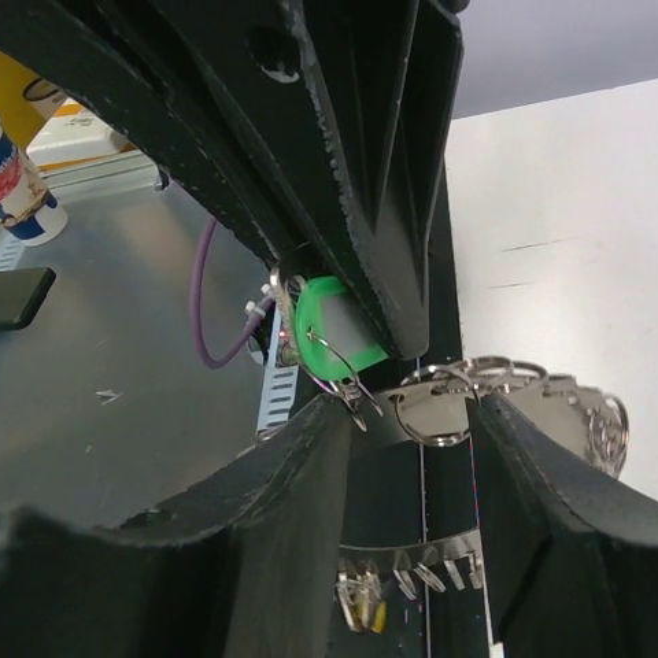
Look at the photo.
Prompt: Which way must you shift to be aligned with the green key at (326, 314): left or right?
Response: left

